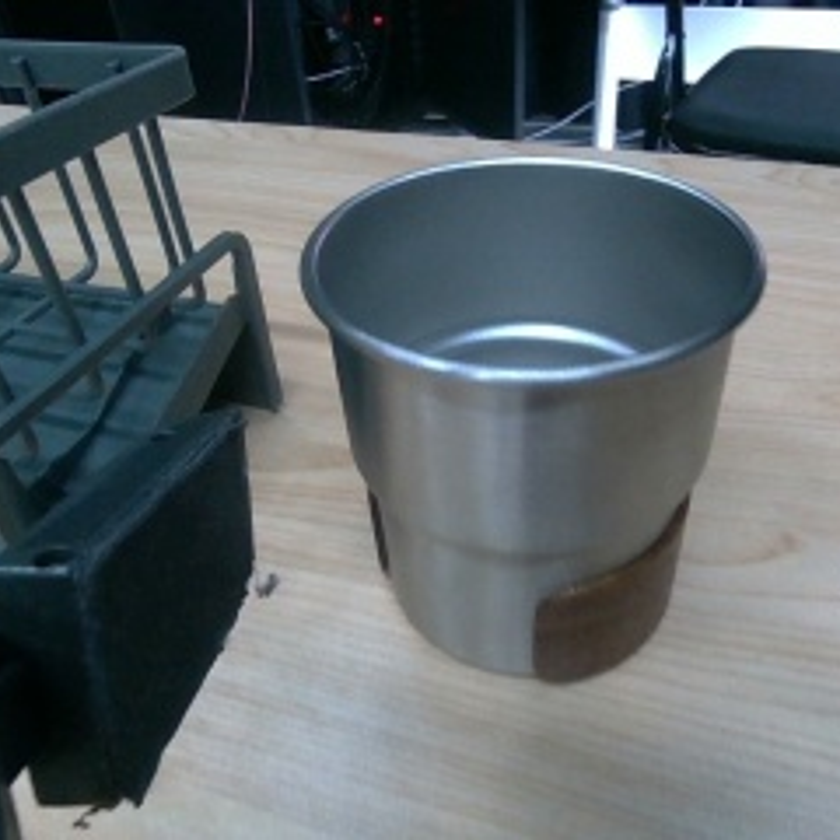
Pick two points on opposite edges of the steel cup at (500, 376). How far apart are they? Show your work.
Real size: about 10.5 cm
Endpoints: (422, 636), (566, 161)
Size in the image = sqrt((566 - 422)^2 + (636 - 161)^2) = 496 px
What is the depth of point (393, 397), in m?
0.11
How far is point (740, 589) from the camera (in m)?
0.17
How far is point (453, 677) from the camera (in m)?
0.16
